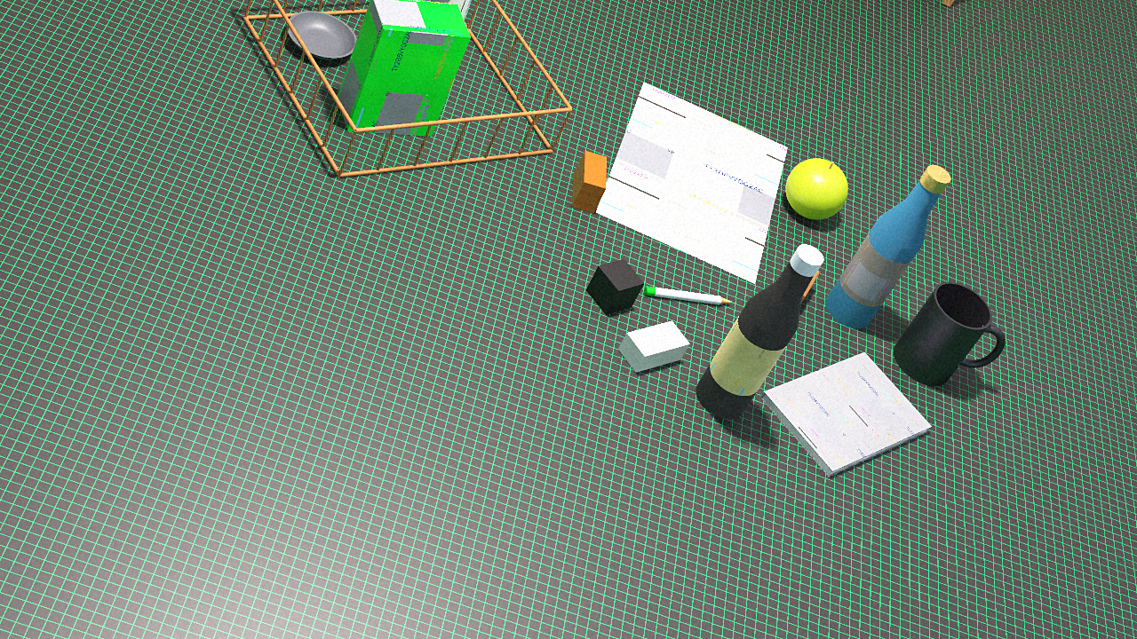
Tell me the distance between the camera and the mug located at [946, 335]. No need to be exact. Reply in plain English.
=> I'd estimate 2.1 m.
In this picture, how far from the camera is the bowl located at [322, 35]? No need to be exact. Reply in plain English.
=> 2.2 m from the camera.
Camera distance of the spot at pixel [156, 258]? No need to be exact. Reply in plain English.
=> 1.8 m from the camera.
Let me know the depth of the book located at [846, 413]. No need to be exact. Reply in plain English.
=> Close to 2.0 m.
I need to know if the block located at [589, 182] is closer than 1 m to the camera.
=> No.
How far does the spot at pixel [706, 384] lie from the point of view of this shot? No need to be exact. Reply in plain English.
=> Its depth is about 2.0 m.
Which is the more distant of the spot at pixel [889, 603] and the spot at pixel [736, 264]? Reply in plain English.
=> The farther one is the spot at pixel [736, 264].
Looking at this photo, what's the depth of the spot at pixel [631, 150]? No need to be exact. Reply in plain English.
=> I'd estimate 2.2 m.
